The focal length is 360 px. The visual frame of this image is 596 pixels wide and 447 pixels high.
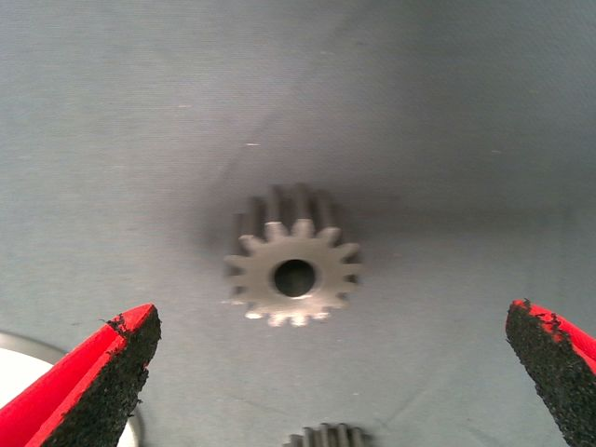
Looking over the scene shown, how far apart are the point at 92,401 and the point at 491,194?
0.133m

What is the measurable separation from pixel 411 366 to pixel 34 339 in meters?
0.163

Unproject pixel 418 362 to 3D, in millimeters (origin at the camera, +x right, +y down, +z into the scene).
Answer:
(55, 69, 170)

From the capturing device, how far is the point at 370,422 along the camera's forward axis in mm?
189

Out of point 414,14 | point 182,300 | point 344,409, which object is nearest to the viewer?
point 414,14

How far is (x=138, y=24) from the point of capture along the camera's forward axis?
9.7 centimetres

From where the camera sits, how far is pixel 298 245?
0.105 metres

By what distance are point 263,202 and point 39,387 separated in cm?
7.8

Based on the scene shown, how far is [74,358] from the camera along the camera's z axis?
7.1cm

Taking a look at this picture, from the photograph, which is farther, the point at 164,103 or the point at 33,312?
the point at 33,312

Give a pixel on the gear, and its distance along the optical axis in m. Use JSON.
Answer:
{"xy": [295, 273], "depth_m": 0.116}

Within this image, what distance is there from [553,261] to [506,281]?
20mm

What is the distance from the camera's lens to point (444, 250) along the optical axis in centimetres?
14.1

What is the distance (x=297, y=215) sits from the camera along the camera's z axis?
0.352 feet

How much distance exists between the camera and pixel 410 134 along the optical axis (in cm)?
11.7

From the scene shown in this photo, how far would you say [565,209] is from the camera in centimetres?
13.5

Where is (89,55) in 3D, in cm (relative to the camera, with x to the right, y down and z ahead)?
(-6.0, -4.6, 10.0)

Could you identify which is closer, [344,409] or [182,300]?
[182,300]
